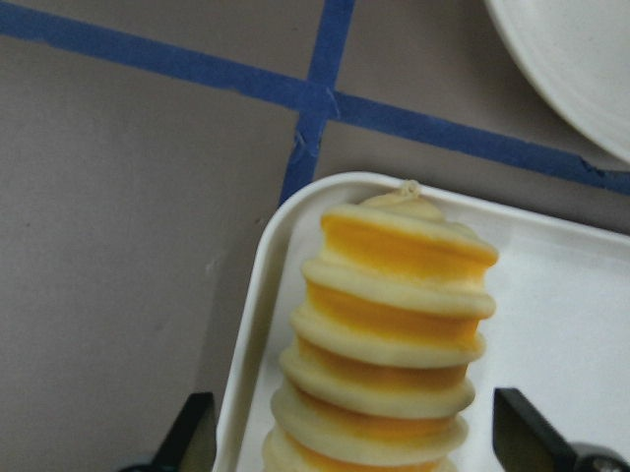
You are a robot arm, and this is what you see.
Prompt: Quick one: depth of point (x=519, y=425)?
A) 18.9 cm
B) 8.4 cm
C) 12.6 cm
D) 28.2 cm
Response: C) 12.6 cm

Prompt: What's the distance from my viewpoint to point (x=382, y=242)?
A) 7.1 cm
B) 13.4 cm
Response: B) 13.4 cm

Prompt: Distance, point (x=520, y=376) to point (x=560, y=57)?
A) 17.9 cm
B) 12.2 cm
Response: B) 12.2 cm

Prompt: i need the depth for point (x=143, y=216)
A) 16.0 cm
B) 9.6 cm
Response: A) 16.0 cm

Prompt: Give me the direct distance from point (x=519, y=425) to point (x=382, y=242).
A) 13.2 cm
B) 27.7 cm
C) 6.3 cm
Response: C) 6.3 cm

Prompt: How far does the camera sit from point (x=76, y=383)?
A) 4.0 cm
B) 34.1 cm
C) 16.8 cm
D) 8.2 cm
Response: C) 16.8 cm

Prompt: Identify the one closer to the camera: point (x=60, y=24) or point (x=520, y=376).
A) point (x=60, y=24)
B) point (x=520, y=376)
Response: A) point (x=60, y=24)

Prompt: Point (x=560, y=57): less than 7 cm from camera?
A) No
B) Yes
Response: A) No

